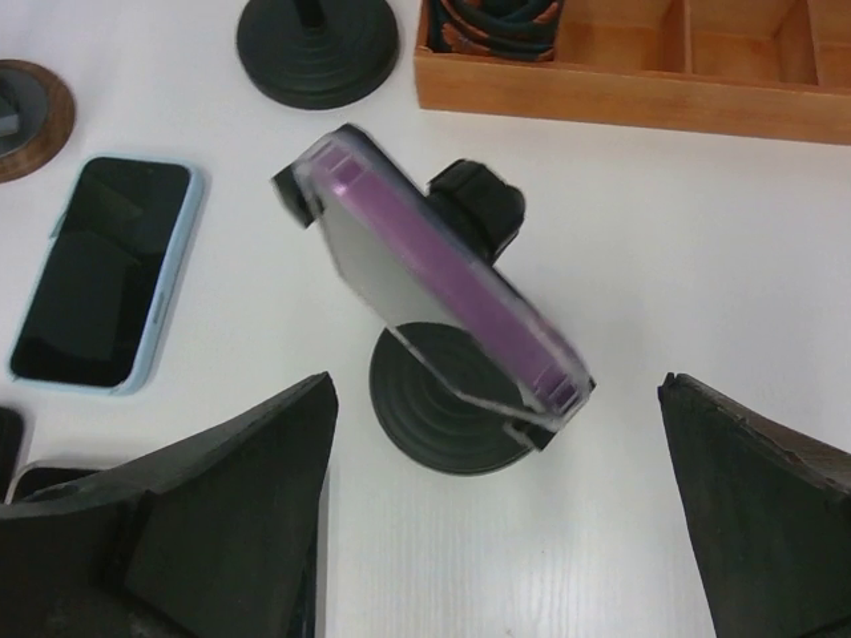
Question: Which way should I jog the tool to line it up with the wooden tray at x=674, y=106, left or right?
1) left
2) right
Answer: 2

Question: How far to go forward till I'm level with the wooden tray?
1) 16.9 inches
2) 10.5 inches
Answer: 2

